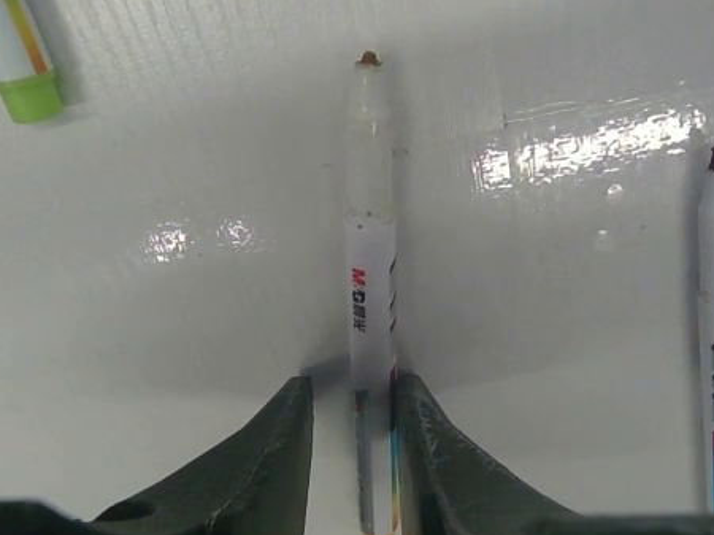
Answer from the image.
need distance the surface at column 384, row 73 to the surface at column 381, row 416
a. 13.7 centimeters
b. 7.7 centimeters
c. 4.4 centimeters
b.
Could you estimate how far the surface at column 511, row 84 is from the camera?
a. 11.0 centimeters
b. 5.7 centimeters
a.
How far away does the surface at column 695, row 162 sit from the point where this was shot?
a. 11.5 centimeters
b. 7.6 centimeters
a.
